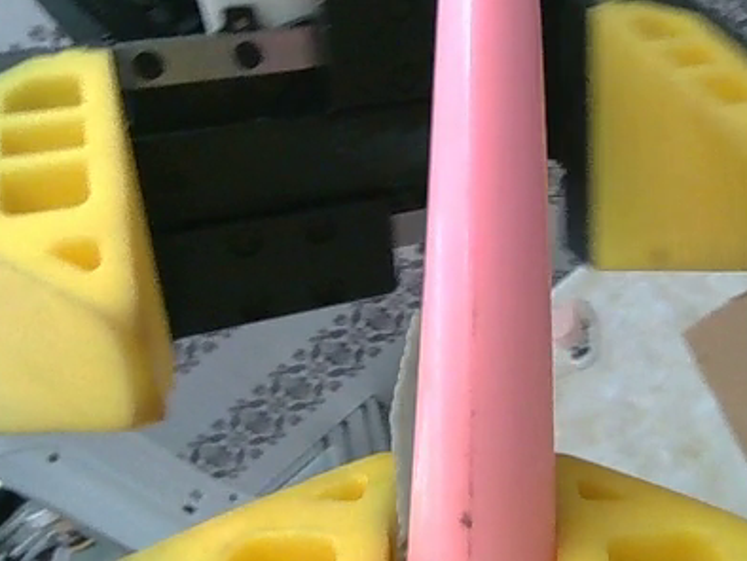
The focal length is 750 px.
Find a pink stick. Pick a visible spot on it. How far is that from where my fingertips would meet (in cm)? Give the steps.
Where the fingertips would meet: pixel (462, 494), depth ~ 9.3 cm
Pink stick: pixel (480, 560), depth ~ 6.2 cm
Forward = object depth - fingertip depth = 6.2 - 9.3 = -3.1 cm
Right of the fingertips ~ 0.1 cm
Down from the fingertips ~ -0.6 cm
Distance = sqrt(forward**2 + right**2 + down**2) = sqrt((-3.1)**2 + 0.1**2 + (-0.6)**2) = 3.2 cm
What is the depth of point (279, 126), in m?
0.16
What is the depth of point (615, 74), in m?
0.14
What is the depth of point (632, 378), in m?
0.61
